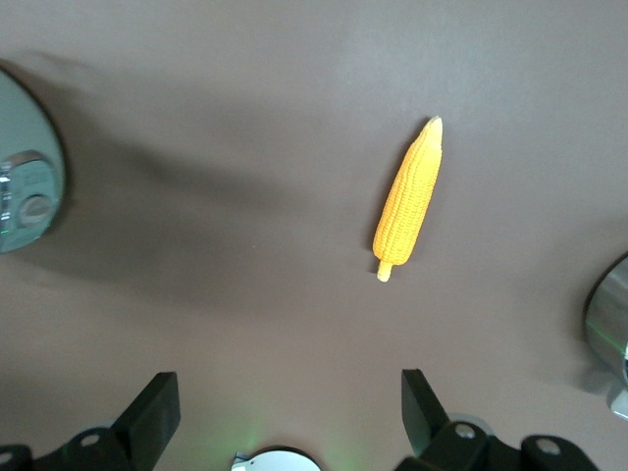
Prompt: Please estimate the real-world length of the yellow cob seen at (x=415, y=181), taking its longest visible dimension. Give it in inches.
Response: 8 inches

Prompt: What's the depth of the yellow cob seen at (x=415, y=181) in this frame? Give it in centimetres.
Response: 44 centimetres

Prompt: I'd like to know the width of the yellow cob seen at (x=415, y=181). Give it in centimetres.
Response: 5 centimetres

